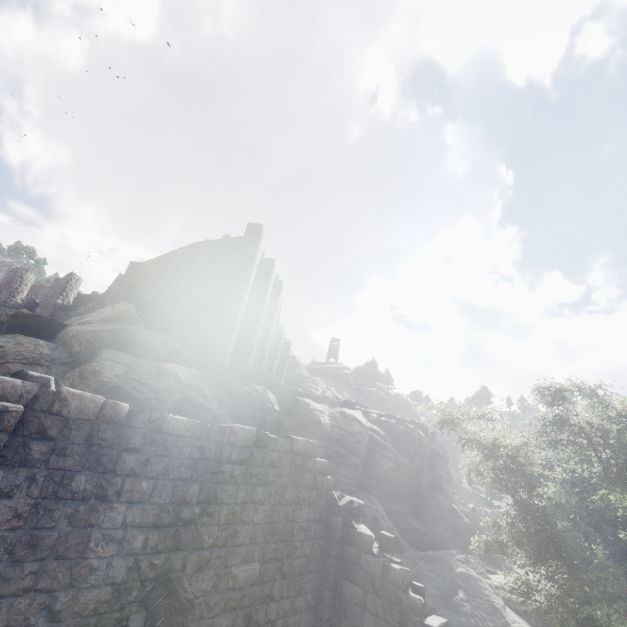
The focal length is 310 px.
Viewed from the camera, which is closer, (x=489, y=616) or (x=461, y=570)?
(x=489, y=616)

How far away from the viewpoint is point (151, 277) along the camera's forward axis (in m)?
25.5

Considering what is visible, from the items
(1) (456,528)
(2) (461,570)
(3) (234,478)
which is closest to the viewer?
(3) (234,478)

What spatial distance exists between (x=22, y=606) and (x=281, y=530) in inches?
203

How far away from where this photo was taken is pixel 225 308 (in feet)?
77.0

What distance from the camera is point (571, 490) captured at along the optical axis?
8.16m

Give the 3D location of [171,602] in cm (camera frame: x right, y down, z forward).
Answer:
(-284, 581, 629)

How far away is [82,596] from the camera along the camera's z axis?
5156 mm

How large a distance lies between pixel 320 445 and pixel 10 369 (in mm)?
14407

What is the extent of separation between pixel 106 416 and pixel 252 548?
188 inches

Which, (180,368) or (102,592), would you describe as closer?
(102,592)

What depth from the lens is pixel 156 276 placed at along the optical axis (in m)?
25.5

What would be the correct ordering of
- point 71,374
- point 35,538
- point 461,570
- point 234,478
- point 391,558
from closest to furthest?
1. point 35,538
2. point 234,478
3. point 391,558
4. point 71,374
5. point 461,570

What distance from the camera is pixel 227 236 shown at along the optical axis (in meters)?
26.3

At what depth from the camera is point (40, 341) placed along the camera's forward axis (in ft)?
49.8

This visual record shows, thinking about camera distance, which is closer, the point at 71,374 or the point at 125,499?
the point at 125,499

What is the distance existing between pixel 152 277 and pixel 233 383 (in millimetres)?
13524

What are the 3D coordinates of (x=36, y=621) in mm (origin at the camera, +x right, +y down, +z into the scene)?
(-4180, 4653, 4734)

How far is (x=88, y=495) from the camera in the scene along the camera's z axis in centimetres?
539

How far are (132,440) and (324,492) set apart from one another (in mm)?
6045

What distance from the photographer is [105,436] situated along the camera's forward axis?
565cm

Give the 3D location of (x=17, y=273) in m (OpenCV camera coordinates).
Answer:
(-24.90, -3.33, 26.34)

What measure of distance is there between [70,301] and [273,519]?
1065 inches
